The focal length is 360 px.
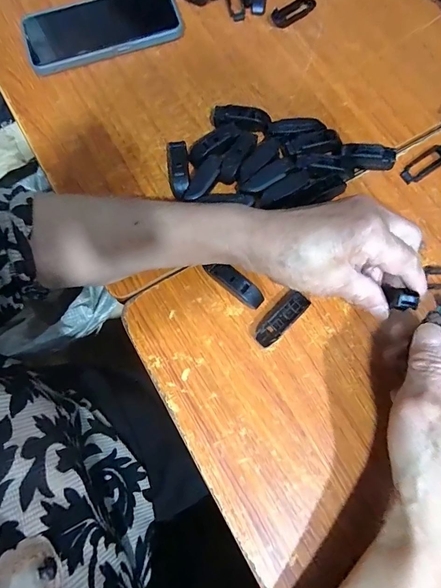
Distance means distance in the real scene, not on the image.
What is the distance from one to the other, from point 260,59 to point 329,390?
34.9 centimetres

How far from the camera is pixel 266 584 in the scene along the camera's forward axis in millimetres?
265

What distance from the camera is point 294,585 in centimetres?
26.7

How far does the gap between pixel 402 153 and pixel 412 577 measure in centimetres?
34.4

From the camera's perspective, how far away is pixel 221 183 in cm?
34.8

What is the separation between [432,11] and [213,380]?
480 millimetres

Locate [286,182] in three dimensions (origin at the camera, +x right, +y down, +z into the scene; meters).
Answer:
(0.061, -0.103, 0.335)

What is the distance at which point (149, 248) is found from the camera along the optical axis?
278 millimetres

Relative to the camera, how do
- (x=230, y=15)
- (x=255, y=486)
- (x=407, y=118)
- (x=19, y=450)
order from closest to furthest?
(x=19, y=450) → (x=255, y=486) → (x=407, y=118) → (x=230, y=15)

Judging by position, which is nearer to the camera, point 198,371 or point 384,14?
point 198,371

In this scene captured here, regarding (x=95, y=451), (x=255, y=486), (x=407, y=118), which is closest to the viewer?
(x=255, y=486)

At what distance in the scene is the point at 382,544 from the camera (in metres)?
0.22

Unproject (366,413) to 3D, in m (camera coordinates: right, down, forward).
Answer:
(0.119, 0.097, 0.294)

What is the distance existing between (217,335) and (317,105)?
0.852 ft

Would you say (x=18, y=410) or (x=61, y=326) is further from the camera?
(x=61, y=326)

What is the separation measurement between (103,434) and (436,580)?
27.1cm

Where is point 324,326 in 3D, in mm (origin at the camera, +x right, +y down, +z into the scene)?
(89, 28, 313)

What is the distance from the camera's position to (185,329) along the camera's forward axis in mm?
313

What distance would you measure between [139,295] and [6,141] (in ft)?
1.17

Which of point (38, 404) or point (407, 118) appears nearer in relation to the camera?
point (38, 404)

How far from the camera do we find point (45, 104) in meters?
0.38

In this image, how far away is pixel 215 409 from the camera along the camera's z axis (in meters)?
0.30

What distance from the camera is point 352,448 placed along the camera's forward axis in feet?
0.94
